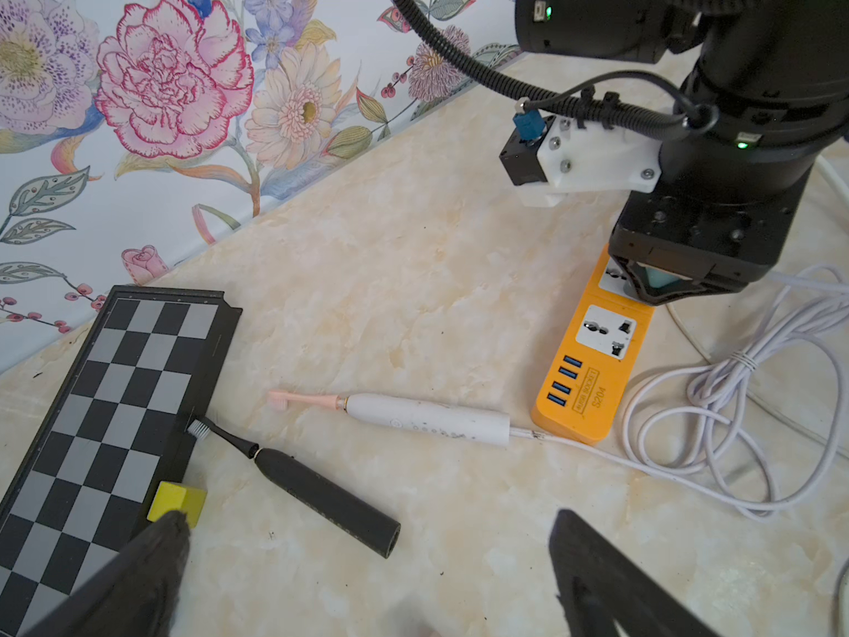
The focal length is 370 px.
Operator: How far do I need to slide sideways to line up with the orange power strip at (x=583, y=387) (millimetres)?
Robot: right 154 mm
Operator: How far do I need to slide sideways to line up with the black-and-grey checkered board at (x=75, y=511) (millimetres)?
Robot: left 257 mm
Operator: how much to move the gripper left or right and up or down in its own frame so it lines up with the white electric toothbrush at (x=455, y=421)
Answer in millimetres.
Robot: right 66 mm / down 107 mm
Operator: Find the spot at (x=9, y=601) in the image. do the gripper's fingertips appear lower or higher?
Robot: higher
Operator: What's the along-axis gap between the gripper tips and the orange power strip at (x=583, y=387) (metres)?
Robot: 0.158 m
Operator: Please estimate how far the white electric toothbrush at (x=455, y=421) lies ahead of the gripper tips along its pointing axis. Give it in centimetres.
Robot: 16.4 cm
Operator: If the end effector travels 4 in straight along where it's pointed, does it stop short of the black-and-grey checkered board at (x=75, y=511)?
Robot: yep
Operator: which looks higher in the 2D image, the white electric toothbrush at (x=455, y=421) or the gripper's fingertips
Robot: the white electric toothbrush at (x=455, y=421)
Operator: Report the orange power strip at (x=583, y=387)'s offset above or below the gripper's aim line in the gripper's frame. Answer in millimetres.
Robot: down 73 mm
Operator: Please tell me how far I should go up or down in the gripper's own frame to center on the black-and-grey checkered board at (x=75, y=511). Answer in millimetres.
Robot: down 195 mm
